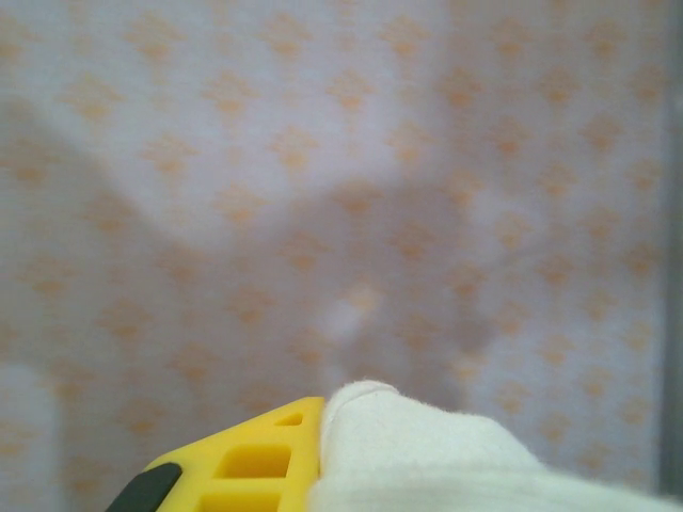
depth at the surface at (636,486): 68.0 cm
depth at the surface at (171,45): 45.3 cm
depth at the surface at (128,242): 47.3 cm
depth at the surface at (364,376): 55.5 cm
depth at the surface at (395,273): 54.5 cm
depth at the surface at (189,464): 6.3 cm
